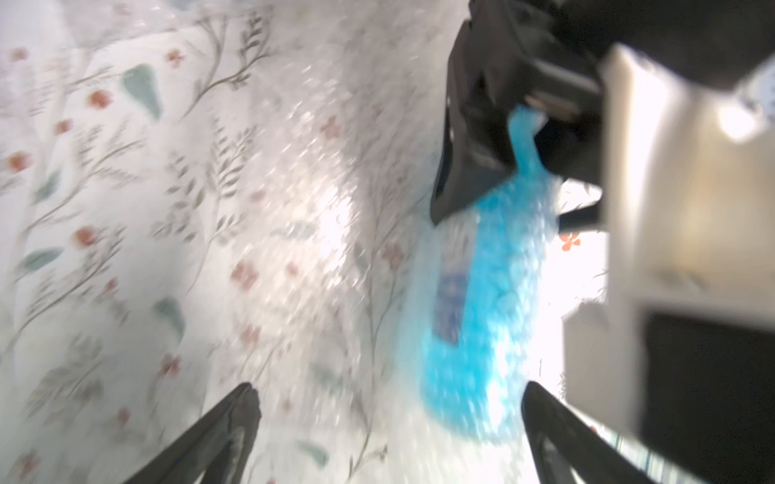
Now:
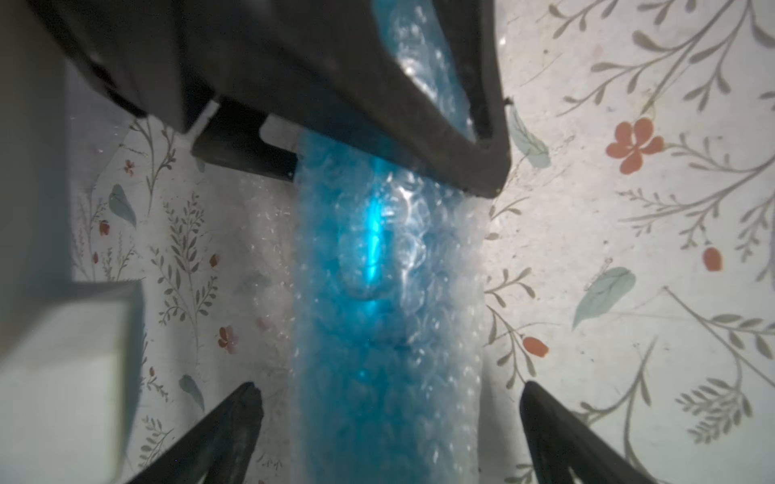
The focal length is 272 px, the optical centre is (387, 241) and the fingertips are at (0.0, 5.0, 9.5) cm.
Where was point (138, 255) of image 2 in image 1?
[148, 151]
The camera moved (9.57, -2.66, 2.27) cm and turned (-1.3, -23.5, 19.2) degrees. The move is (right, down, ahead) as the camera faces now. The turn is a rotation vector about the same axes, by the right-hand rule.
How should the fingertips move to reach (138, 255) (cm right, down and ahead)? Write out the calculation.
In image 1: (148, 151)
Lens distortion: small
With the camera's turn undone = (148, 151) rotated by (1.3, 23.5, -19.2) degrees = (285, 215)
Disparity in x = 285 - 138 = 147 px
Pixels from centre = 285 - 387 = -102 px
Depth = (focal length * move right - pixels from centre * move ahead) / disparity = (272 * 9.57 - (-102) * 2.27) / 147 = (2603.04 - (-231.54)) / 147 = 2834.58 / 147 = 19.3 cm
Right of the camera = (x - centre x) * depth / focal length = (138 - 387) * 19.3 / 272 = -17.7 cm
Down from the camera = (y - centre y) * depth / focal length = (255 - 241) * 19.3 / 272 = 1.0 cm
Offset = (right, down, depth) - fingertips = (-17.7, 1.0, 19.3) - (0.0, 5.0, 9.5) = (-17.7, -4.0, 9.8) cm
Would closing now pinch that exact spot? no
